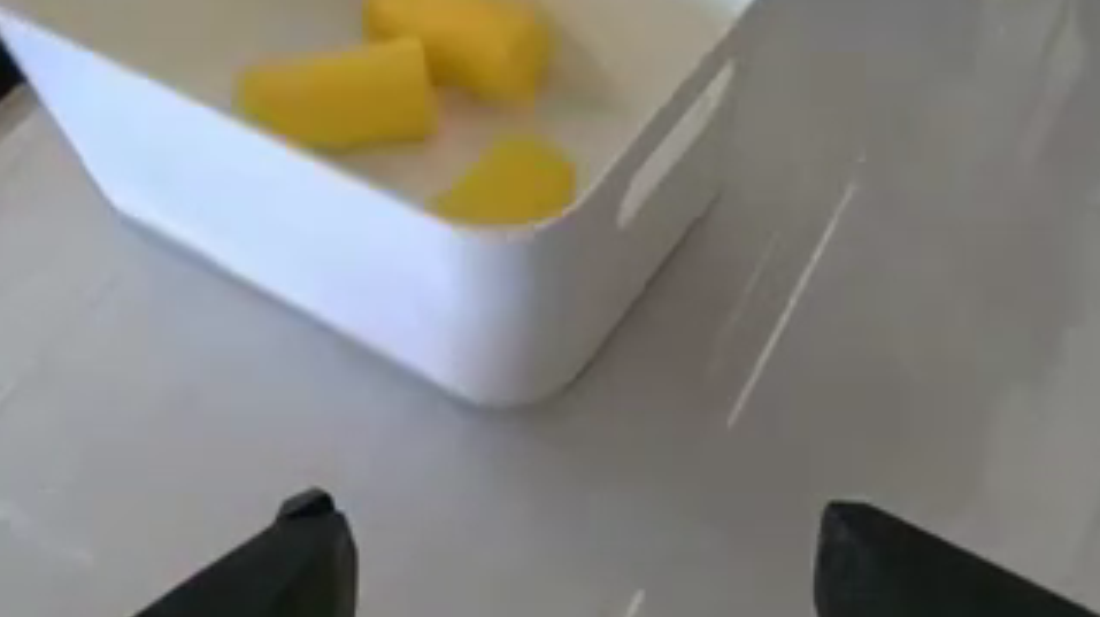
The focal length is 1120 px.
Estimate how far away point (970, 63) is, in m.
0.39
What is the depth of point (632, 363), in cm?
32.5
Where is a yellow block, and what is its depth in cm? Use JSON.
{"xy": [491, 46], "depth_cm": 35.9}
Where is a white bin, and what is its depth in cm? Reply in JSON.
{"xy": [484, 305], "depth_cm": 27.4}
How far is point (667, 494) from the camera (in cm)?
29.8
